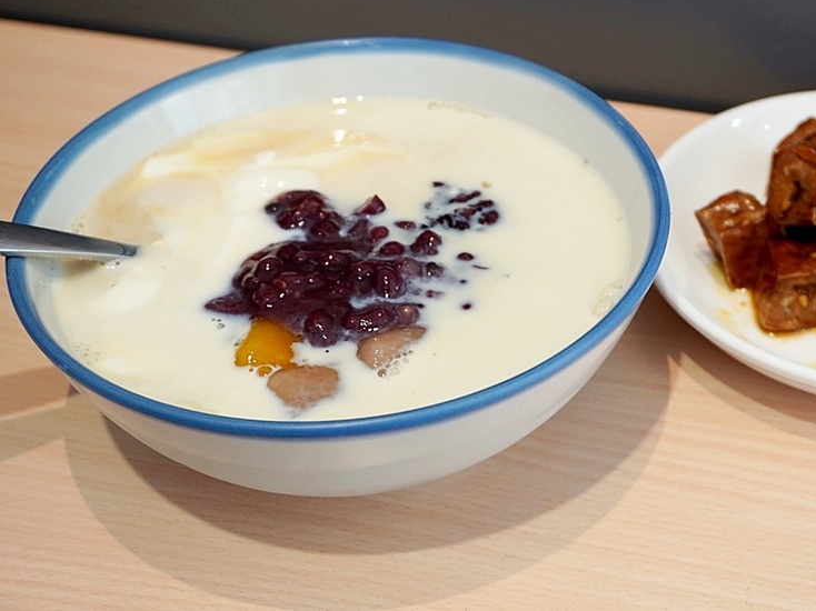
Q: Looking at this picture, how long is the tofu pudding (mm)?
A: About 150 millimetres, I think.
